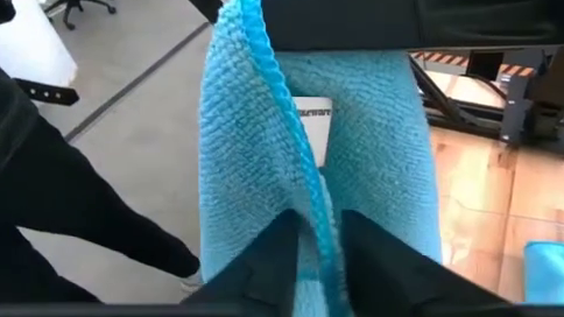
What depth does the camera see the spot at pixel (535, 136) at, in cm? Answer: ~67.6 cm
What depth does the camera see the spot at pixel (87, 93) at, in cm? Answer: ~255.1 cm
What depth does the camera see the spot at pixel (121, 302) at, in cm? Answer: ~148.5 cm
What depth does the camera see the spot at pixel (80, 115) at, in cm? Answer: ~239.4 cm
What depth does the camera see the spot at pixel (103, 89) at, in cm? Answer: ~257.3 cm
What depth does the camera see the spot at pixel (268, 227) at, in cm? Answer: ~9.1 cm
